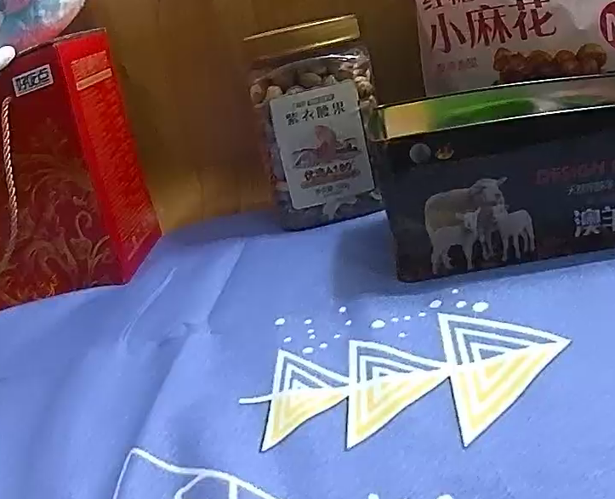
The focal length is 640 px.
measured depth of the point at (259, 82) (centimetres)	46.5
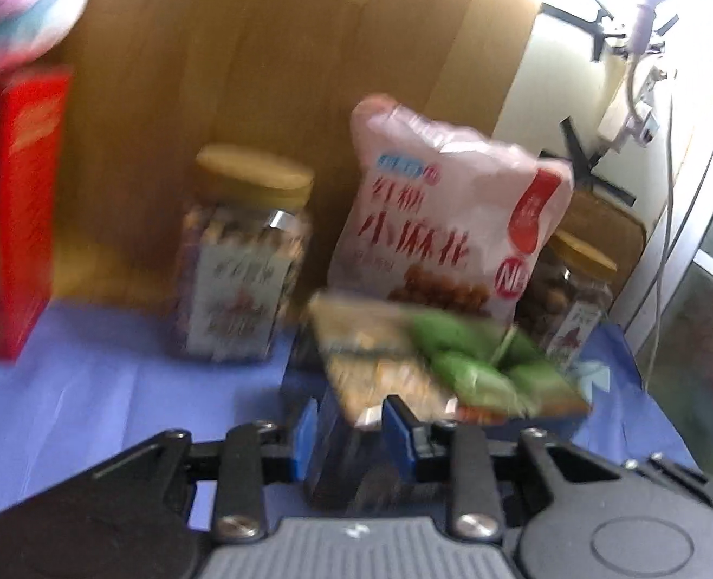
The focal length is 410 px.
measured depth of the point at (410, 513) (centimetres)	22.9
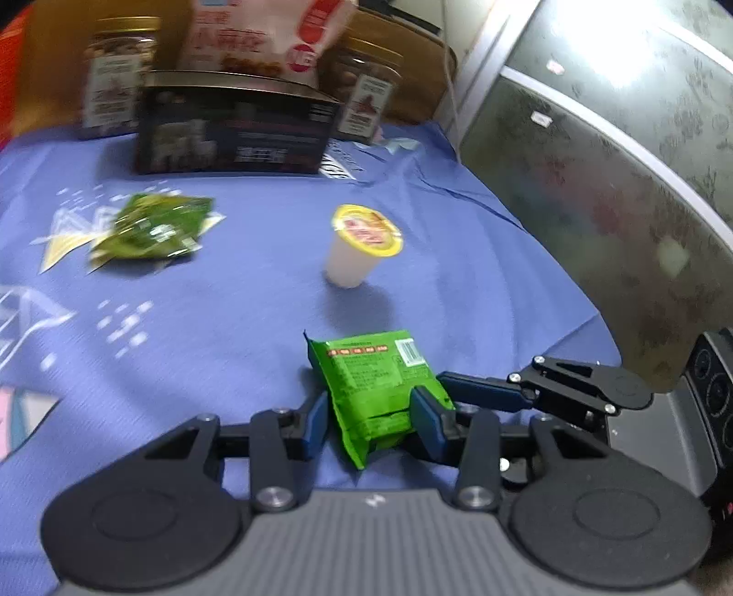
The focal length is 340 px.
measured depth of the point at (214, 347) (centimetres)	15.9
